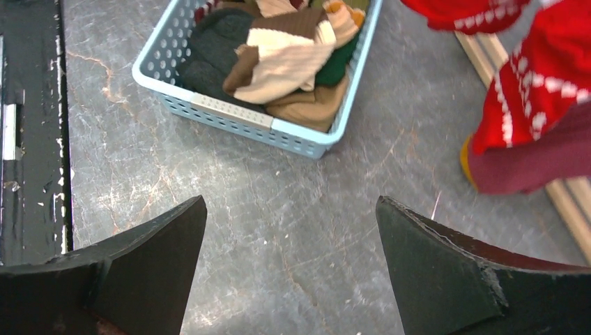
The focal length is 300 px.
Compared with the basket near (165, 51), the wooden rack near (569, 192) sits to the right in the photo.
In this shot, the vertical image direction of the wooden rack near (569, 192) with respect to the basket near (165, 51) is down.
